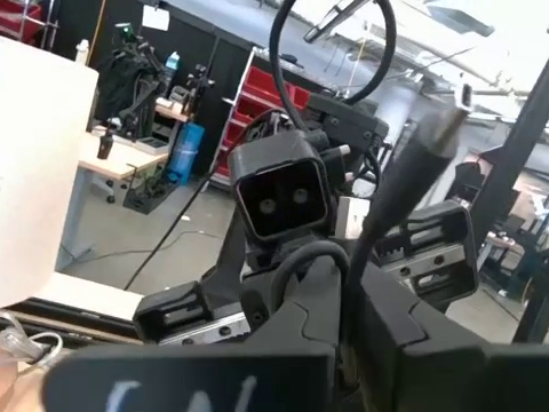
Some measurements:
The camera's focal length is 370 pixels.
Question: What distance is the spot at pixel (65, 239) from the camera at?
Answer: about 2224 mm

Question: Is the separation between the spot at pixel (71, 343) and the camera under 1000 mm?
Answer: yep

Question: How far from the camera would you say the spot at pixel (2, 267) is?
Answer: about 380 mm

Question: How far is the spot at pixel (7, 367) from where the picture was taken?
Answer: about 487 mm

